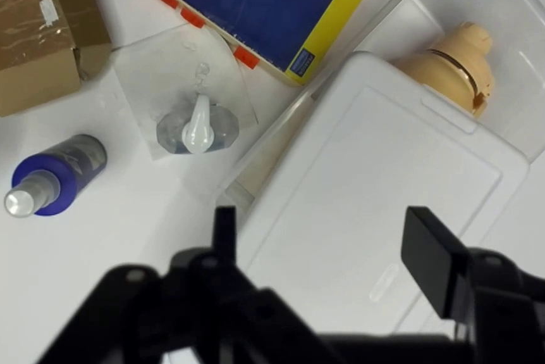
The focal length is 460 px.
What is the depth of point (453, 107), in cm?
41.0
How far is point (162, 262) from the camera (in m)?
0.54
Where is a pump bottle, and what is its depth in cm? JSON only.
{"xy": [199, 131], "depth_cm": 34.4}
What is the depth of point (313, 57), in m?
0.47
